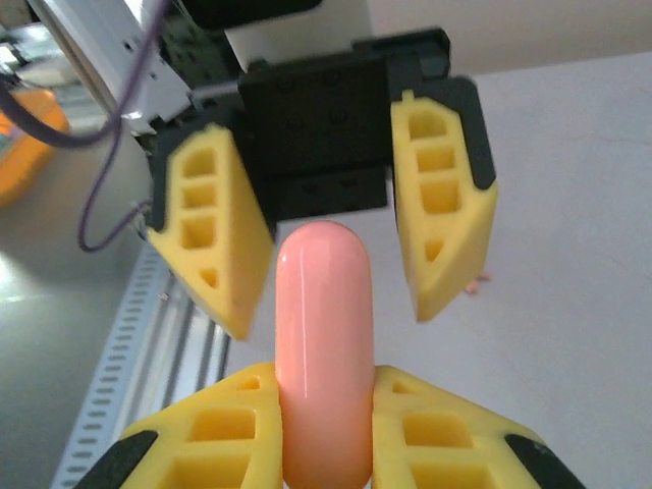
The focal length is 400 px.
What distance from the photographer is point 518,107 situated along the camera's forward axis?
1.797 ft

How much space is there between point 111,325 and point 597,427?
0.45 meters

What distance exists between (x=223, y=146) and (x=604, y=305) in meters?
0.37

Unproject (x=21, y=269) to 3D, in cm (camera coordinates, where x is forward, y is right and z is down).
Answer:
(50.2, -38.3, 3.2)

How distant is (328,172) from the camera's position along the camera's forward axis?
162mm

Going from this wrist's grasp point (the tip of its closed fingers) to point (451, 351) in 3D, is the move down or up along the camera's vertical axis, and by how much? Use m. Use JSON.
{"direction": "down", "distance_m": 0.060}

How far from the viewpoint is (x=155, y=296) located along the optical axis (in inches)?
17.26

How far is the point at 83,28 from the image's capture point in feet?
1.00

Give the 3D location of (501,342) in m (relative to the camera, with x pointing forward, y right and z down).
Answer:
(0.346, 0.154, 0.085)

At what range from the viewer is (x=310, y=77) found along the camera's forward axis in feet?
0.45

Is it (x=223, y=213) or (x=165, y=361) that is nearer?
(x=223, y=213)

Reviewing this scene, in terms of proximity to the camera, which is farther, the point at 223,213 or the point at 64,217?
the point at 64,217

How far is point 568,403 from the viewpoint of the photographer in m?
0.31

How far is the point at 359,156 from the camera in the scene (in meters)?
0.16

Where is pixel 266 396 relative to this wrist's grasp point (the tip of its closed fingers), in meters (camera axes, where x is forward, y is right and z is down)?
(-0.020, -0.012, -0.005)

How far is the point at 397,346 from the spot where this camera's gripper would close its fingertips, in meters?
0.28

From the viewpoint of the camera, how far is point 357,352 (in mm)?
77

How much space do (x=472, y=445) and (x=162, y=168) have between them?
0.11m

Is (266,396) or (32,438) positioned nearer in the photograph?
(266,396)

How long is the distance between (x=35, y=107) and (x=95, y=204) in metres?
0.22

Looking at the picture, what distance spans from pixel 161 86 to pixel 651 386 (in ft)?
1.58

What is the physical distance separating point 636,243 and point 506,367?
0.19 meters

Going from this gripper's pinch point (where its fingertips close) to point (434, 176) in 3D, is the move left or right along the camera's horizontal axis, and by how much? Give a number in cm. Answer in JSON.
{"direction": "right", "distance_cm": 2.8}

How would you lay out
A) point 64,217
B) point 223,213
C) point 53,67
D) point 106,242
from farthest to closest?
point 53,67 → point 64,217 → point 106,242 → point 223,213

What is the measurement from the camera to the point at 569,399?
30.9cm

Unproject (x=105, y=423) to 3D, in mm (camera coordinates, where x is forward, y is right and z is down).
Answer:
(357, -197, 161)

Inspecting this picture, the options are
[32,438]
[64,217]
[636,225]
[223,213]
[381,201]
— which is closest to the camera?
[223,213]
